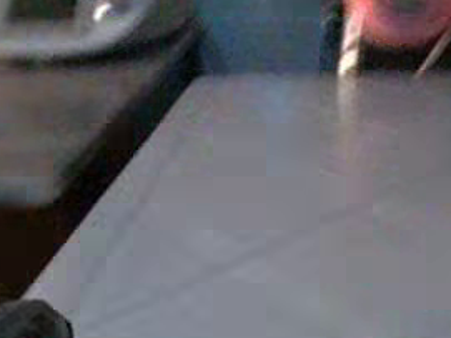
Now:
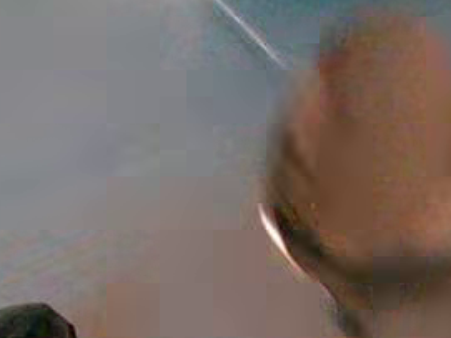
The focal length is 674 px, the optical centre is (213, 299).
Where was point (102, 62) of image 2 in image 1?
out of view
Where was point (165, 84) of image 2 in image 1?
out of view
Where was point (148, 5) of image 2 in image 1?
out of view
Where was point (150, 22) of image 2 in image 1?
out of view
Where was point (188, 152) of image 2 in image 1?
out of view
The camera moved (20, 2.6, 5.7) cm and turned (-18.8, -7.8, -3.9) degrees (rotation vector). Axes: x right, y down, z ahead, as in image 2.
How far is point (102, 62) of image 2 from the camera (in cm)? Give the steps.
Match in image 1: out of view, so can't triangulate
Depth by eye ≈ 17.4 cm
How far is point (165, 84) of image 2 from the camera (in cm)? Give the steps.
Match in image 1: out of view, so can't triangulate
Depth by eye ≈ 16.6 cm
